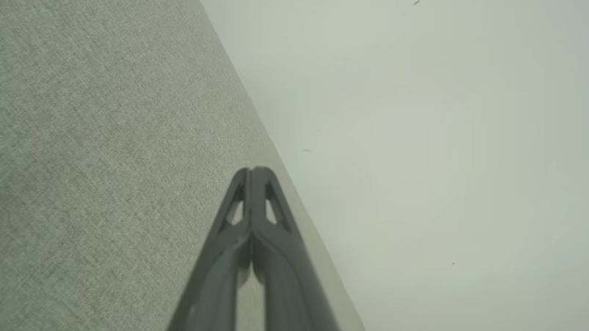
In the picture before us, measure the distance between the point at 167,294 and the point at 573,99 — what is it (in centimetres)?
71.1

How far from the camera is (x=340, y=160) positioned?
0.68 m

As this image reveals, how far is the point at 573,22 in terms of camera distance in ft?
1.88

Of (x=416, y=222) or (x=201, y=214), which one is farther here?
(x=416, y=222)

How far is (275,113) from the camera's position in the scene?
634 millimetres

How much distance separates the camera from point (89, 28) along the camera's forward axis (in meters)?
0.21

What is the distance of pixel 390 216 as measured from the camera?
751 mm

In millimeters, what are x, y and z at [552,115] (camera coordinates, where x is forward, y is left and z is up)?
(647, -435, 85)

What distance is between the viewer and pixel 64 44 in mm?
190

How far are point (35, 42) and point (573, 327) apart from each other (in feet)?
4.00

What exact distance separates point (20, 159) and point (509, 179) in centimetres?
76.9

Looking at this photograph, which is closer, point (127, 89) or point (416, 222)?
point (127, 89)

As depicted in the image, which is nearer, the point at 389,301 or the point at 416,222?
the point at 416,222

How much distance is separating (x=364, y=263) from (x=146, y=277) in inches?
26.95

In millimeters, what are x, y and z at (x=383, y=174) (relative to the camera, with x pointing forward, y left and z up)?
(700, -167, -17)

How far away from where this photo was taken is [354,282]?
2.781 feet

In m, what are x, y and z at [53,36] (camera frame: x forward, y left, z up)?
(0.184, 0.136, 0.073)

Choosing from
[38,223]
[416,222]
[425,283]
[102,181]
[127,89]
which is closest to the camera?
[38,223]

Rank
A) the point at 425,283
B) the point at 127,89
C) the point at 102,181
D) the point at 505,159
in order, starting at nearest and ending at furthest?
the point at 102,181
the point at 127,89
the point at 505,159
the point at 425,283

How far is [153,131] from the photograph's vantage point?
24.5 centimetres

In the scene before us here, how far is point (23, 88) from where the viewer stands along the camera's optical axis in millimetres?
156

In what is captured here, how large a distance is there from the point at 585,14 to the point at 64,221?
28.61 inches

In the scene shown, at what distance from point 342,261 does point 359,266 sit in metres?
0.04
